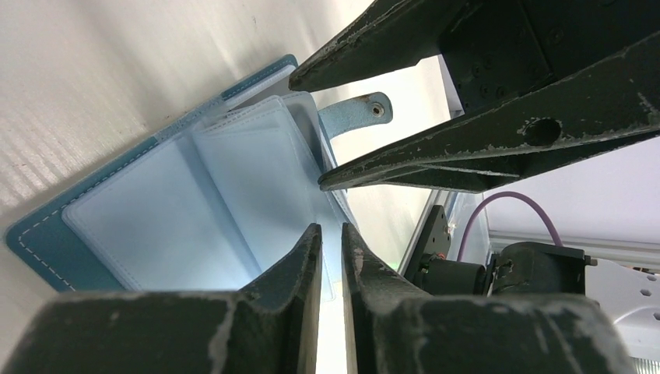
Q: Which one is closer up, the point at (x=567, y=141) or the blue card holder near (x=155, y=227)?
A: The point at (x=567, y=141) sits closer.
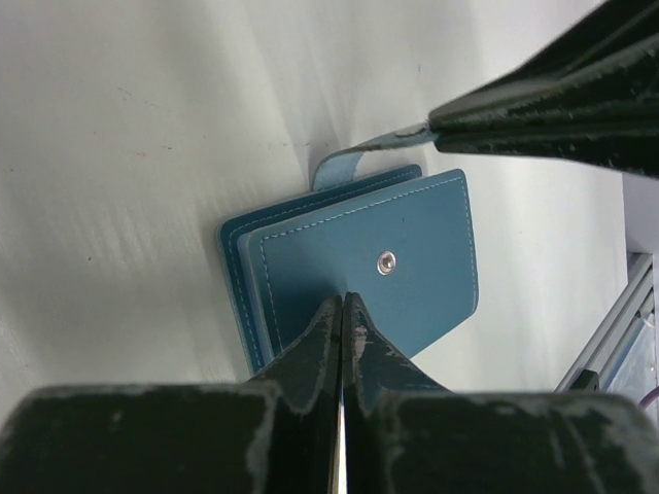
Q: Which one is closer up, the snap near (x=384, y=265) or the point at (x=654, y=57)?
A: The point at (x=654, y=57) sits closer.
